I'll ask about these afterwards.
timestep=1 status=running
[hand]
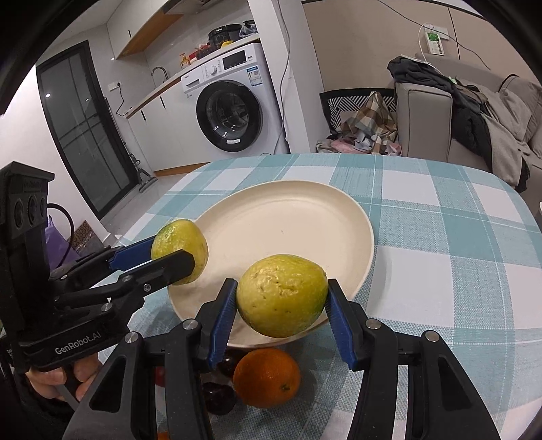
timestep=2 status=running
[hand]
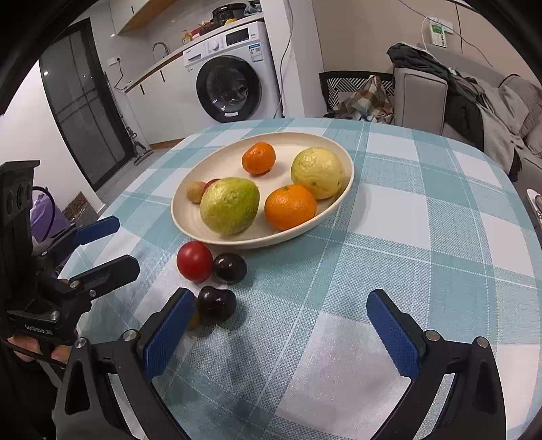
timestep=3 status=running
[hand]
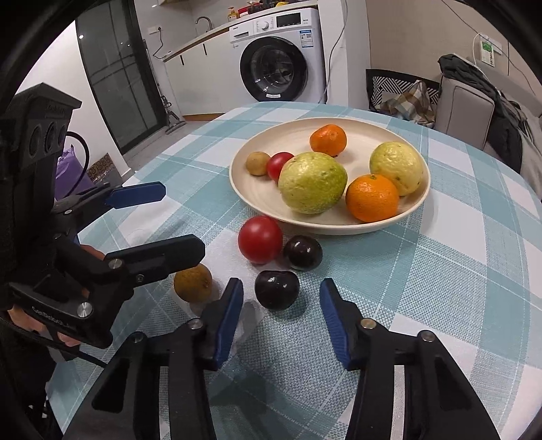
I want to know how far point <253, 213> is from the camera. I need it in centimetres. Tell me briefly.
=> Looks like 18.6 cm.
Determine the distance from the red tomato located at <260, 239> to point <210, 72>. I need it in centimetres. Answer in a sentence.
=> It's about 187.0 cm.
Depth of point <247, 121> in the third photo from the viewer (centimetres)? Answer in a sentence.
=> It's 35.2 cm away.
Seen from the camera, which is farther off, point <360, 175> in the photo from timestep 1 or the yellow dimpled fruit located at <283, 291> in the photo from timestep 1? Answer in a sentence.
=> Point <360, 175> in the photo from timestep 1 is deeper.
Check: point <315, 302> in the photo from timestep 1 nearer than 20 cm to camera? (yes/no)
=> yes
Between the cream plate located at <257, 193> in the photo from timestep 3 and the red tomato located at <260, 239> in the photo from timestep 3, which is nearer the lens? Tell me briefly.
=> The red tomato, by the look of it.
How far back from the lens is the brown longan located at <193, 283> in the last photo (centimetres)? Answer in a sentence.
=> It's roughly 12.1 cm from the lens.
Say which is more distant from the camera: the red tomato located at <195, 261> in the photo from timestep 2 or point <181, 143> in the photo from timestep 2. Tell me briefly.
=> Looks like point <181, 143> in the photo from timestep 2.
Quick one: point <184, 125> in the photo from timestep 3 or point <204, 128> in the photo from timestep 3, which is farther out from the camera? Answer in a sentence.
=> The more distant is point <184, 125> in the photo from timestep 3.
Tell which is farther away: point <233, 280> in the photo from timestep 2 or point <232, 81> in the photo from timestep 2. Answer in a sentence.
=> The more distant is point <232, 81> in the photo from timestep 2.
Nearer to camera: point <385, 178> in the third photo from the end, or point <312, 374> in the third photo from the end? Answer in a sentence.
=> That would be point <312, 374> in the third photo from the end.
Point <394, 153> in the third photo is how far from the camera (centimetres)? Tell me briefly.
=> About 13.8 cm from the camera.
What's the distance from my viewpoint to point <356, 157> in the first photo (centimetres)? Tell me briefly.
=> 31.2 cm.
